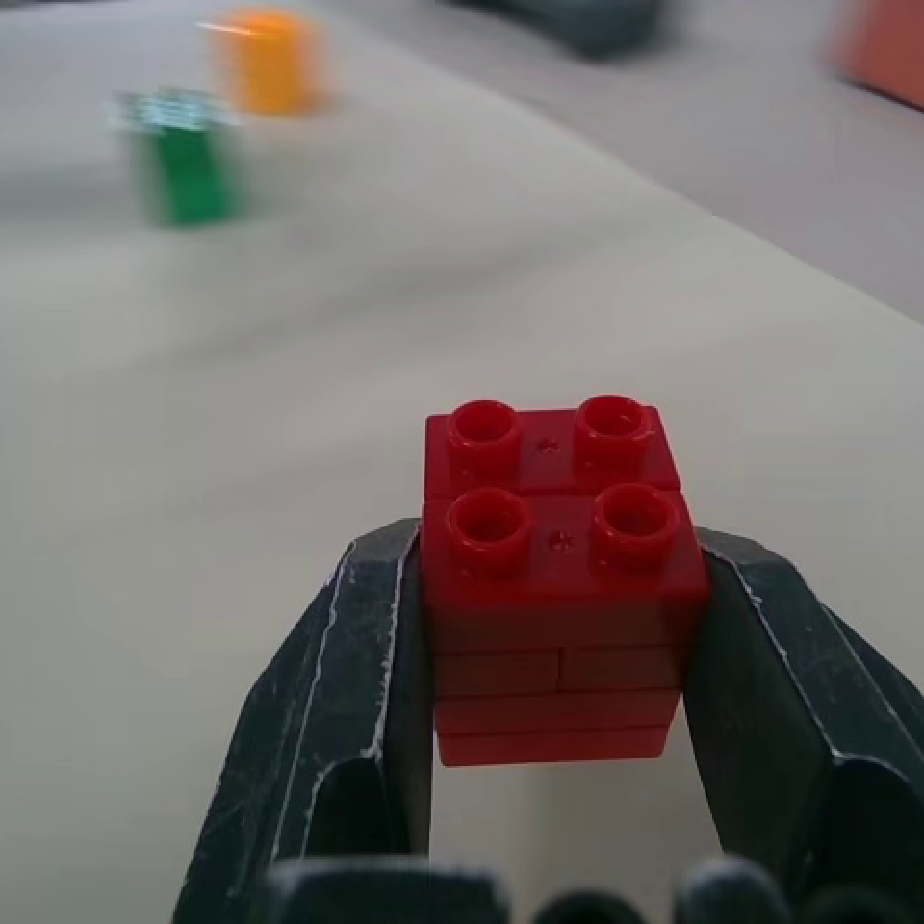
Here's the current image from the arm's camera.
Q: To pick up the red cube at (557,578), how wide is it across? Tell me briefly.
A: I'd estimate 2.9 cm.
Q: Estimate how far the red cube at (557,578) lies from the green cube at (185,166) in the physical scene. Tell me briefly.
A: Close to 25.6 cm.
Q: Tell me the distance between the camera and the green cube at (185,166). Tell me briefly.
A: Maybe 27.2 cm.
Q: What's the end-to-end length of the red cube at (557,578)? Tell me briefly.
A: I'd put the red cube at (557,578) at 4.5 cm.
